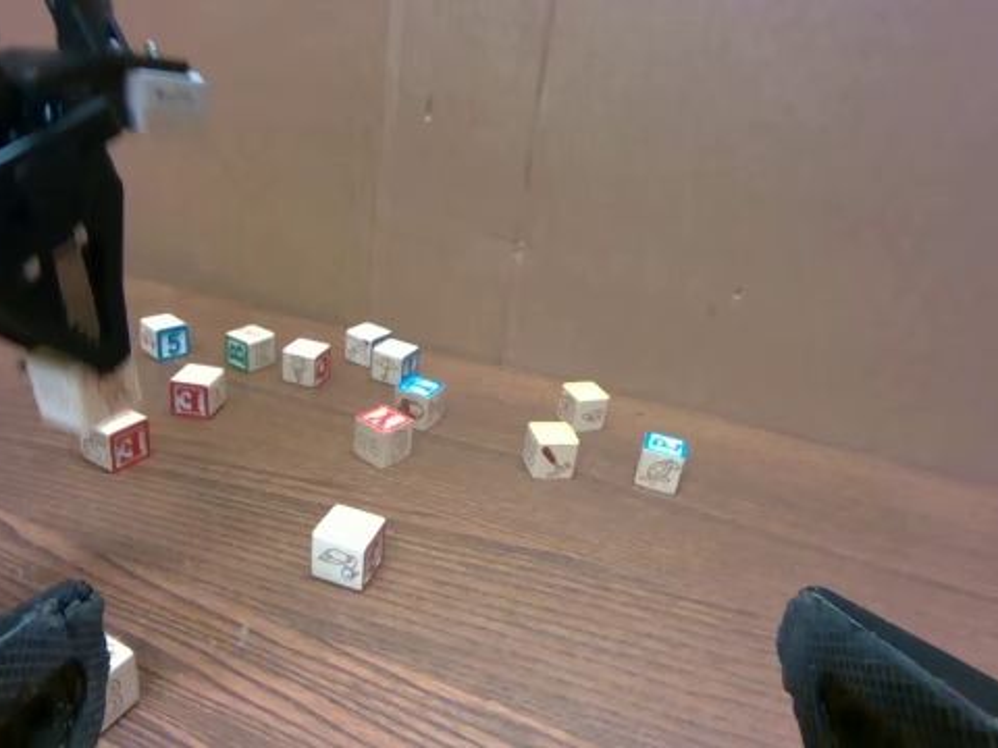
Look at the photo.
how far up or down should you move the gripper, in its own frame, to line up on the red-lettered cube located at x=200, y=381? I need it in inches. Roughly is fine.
down: 6

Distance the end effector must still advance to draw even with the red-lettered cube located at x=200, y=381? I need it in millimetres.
373

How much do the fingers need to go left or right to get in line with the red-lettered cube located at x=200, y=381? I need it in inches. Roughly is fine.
left: 8

